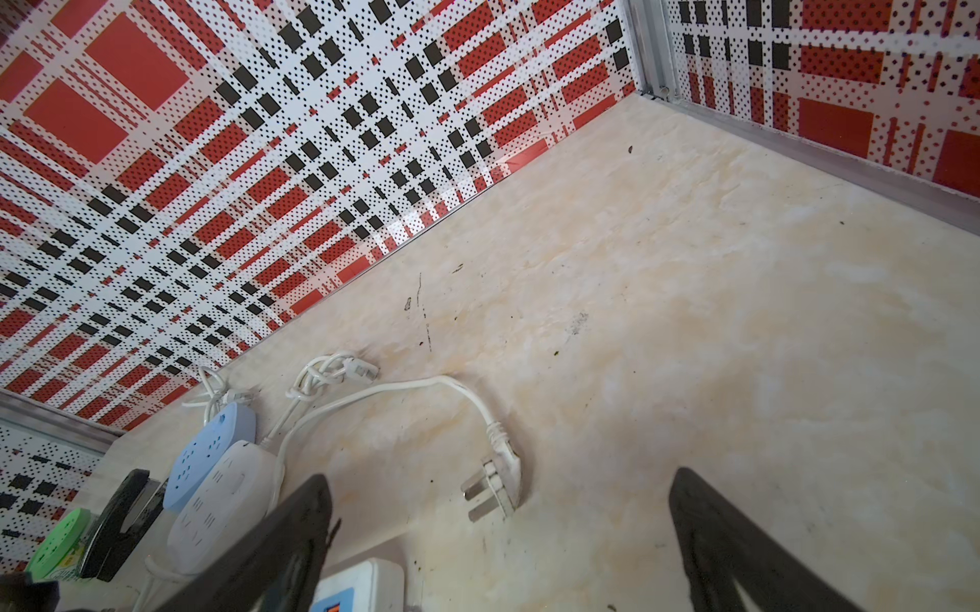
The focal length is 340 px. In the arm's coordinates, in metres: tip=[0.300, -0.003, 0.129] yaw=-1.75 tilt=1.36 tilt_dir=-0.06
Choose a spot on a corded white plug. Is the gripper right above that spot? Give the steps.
Corded white plug: pixel (498, 477)
Going straight down, the gripper lands at: (614, 588)
Offset right in the picture ≈ -0.047 m
Offset up in the picture ≈ 0.048 m
Picture right, in the arm's axes = (cos(yaw), sin(yaw)) = (cos(-1.75), sin(-1.75)) = (-0.178, -0.984)
Picture up, in the arm's axes = (-sin(yaw), cos(yaw)) = (0.984, -0.178)
Move = offset right × picture right + offset up × picture up = -0.047 × (-0.178, -0.984) + 0.048 × (0.984, -0.178) = (0.056, 0.038) m
New position = tip + move = (0.300, -0.003) + (0.056, 0.038) = (0.356, 0.035) m
Distance to move = √(0.056² + 0.038²) = 0.068 m
Lined up (within 0.02 m)? 0.068 ≥ 0.02, so no
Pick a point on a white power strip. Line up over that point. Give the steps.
White power strip: pixel (226, 506)
Going straight down, the gripper lands at: (614, 588)
Offset right in the picture ≈ -0.326 m
Offset up in the picture ≈ 0.081 m
Picture right, in the arm's axes = (cos(yaw), sin(yaw)) = (cos(-1.75), sin(-1.75)) = (-0.178, -0.984)
Picture up, in the arm's axes = (-sin(yaw), cos(yaw)) = (0.984, -0.178)
Move = offset right × picture right + offset up × picture up = -0.326 × (-0.178, -0.984) + 0.081 × (0.984, -0.178) = (0.138, 0.306) m
New position = tip + move = (0.300, -0.003) + (0.138, 0.306) = (0.438, 0.303) m
Distance to move = √(0.138² + 0.306²) = 0.336 m
Lined up before moving (within 0.02 m)? 0.336 ≥ 0.02, so no
